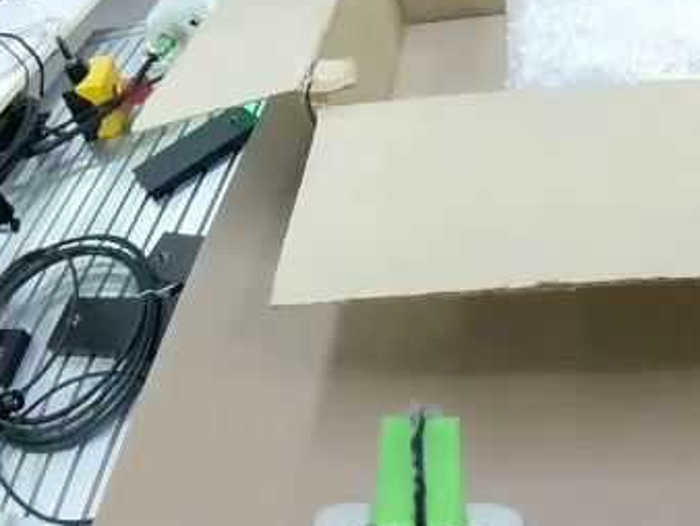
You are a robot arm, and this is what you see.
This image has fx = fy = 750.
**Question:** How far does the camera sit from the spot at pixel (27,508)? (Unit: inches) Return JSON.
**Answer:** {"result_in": 22.0}

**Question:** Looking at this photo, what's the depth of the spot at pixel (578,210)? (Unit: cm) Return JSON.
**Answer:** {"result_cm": 29.7}

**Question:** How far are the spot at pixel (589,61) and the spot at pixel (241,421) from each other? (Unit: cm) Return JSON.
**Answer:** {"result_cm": 28.8}

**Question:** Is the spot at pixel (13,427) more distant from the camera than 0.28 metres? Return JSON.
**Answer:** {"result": true}

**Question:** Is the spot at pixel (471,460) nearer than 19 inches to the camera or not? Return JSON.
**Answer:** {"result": true}

